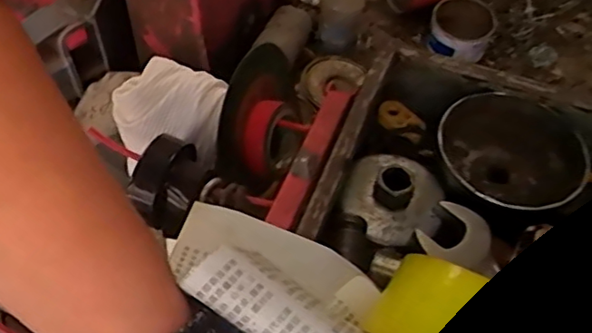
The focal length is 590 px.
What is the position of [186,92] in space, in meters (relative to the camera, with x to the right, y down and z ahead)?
(-0.071, -0.048, 0.387)

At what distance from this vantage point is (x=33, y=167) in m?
0.193

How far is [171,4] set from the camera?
1.135 metres

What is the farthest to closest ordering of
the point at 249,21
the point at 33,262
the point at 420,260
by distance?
the point at 249,21, the point at 420,260, the point at 33,262

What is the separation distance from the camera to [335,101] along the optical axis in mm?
370

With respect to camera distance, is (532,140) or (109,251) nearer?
(109,251)

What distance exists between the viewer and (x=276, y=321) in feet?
0.648

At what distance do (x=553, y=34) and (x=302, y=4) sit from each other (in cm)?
64.8

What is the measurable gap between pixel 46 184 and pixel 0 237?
2.1 centimetres

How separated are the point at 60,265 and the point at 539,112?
1.037 ft

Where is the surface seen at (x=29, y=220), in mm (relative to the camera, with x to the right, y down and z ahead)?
(-83, 17, 186)

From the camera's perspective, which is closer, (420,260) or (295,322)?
(295,322)

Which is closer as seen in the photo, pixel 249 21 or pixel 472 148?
pixel 472 148

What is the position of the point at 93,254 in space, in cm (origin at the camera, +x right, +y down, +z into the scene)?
(-6.4, 2.8, 18.8)

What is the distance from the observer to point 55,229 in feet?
0.614

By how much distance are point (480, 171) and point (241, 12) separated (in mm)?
1009

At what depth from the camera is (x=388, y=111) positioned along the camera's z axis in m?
0.426

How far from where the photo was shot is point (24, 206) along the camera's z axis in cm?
18.7

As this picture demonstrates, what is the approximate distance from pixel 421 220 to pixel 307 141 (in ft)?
0.266

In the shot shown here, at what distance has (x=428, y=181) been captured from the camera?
36.2cm

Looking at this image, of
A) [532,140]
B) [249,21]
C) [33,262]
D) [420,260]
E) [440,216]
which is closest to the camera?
[33,262]

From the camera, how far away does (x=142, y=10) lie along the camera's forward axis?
116.7cm

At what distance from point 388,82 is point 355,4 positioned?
898 millimetres
